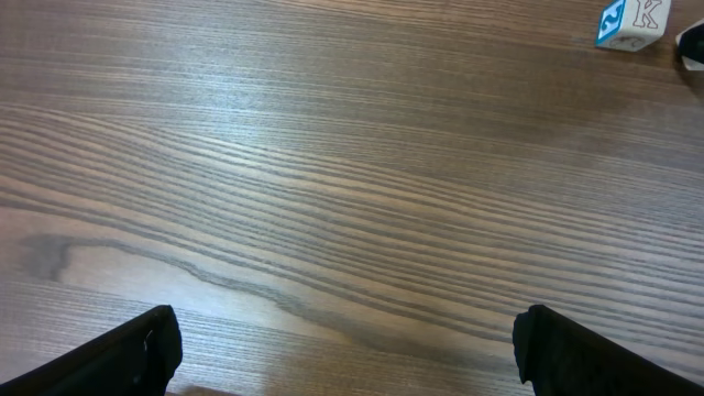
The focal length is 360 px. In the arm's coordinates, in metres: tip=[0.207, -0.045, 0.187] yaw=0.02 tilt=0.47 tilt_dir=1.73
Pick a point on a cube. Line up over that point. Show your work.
Cube: pixel (634, 18)
Spot straight below the gripper: (368, 242)
Offset right in the image ≈ 0.187 m
Offset up in the image ≈ 0.164 m
Image right, in the arm's axes = (cos(yaw), sin(yaw)) = (cos(0.02), sin(0.02)) = (1.000, 0.020)
Image up, in the arm's axes = (-sin(yaw), cos(yaw)) = (-0.020, 1.000)
Move = offset right × image right + offset up × image up = 0.187 × (1.000, 0.020) + 0.164 × (-0.020, 1.000) = (0.184, 0.168) m
Target = tip + move = (0.207, -0.045) + (0.184, 0.168) = (0.391, 0.123) m
Length of the move = √(0.184² + 0.168²) = 0.249 m
Already lined up (within 0.02 m)? 0.249 ≥ 0.02, so no
